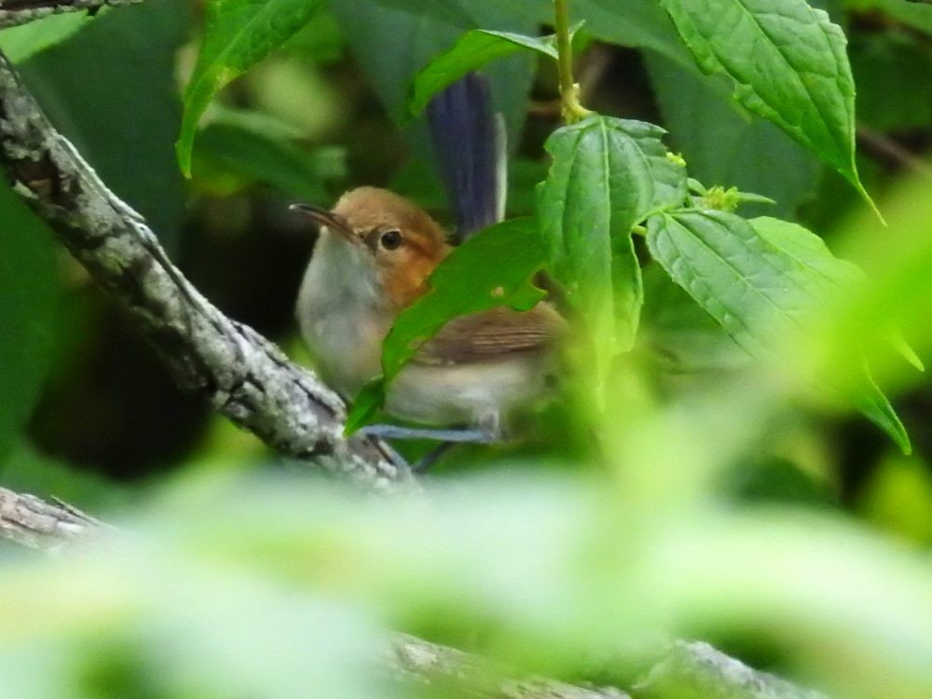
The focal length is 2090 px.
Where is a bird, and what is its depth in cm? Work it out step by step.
Location: (400, 270)
Edges: (428, 460), (433, 97)
Size in pixels = √((433 − 428)² + (460 − 97)²) = 363 px
Physical size ≈ 9.0 cm
Distance from the camera = focal length × physical size / size in pixels = 2090 × 9.0 / 363 = 51.8 cm
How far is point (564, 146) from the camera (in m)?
0.307
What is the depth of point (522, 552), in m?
0.231
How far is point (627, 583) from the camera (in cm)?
23.1
